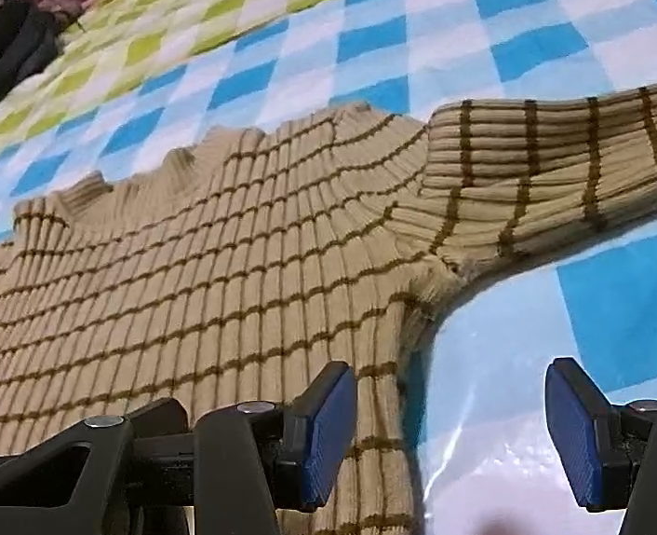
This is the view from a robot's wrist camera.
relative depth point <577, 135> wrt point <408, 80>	-6in.
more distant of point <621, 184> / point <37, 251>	Point <37, 251>.
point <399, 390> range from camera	9in.
